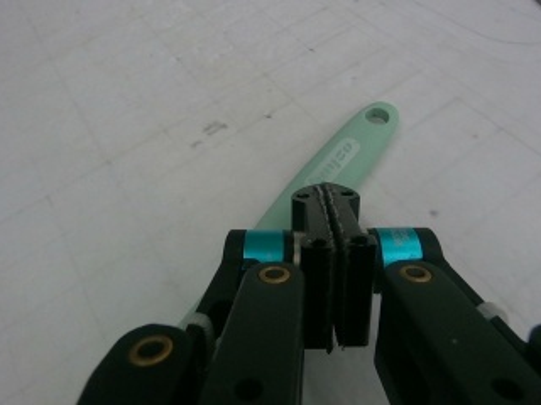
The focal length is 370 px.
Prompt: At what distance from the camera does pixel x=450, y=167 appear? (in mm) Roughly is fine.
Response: 113 millimetres

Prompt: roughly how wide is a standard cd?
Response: about 12 cm across

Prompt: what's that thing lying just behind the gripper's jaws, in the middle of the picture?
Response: it's a light green handle, probably of a kitchen utensil, with a hole at its end.

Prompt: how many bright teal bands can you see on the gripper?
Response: there are two teal bands, one on each side.

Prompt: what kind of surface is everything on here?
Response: a scuffed whitish surface with faint lines

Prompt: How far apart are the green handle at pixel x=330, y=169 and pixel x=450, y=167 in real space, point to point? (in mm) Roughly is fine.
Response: 41 millimetres

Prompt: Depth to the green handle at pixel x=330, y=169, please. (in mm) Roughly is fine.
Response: 104 millimetres

